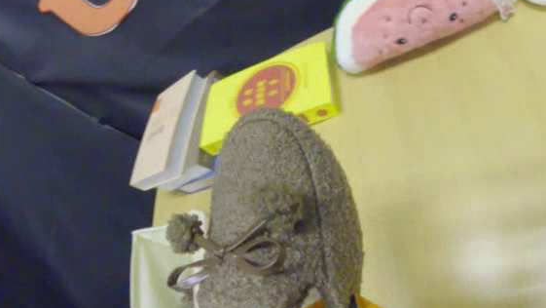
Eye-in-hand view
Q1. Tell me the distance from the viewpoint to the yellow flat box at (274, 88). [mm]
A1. The yellow flat box at (274, 88) sits about 547mm away.

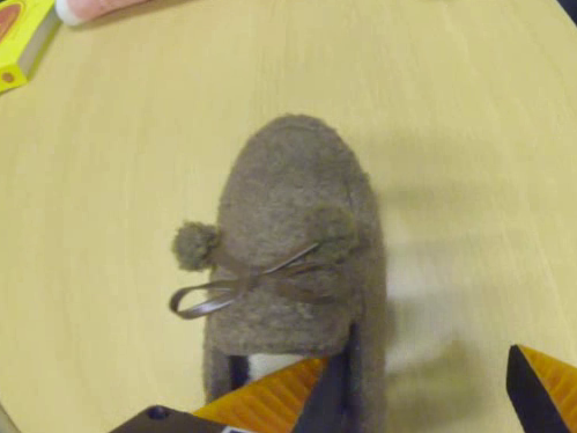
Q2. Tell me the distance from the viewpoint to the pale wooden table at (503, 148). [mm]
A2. The pale wooden table at (503, 148) sits about 218mm away.

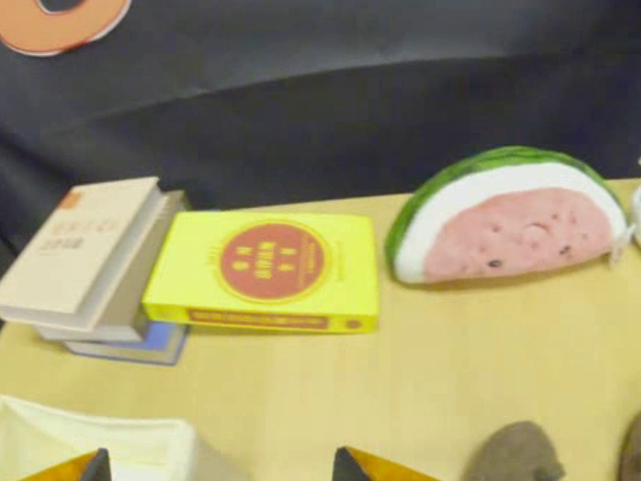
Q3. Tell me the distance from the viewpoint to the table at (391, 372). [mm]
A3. The table at (391, 372) sits about 455mm away.

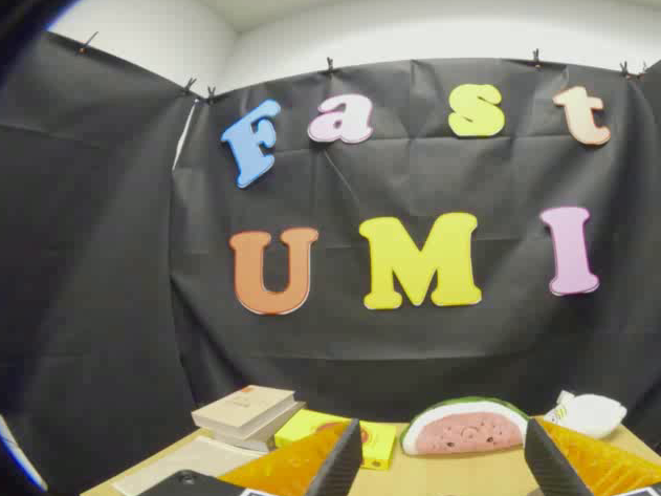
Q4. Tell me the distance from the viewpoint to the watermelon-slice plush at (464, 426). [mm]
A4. The watermelon-slice plush at (464, 426) sits about 565mm away.

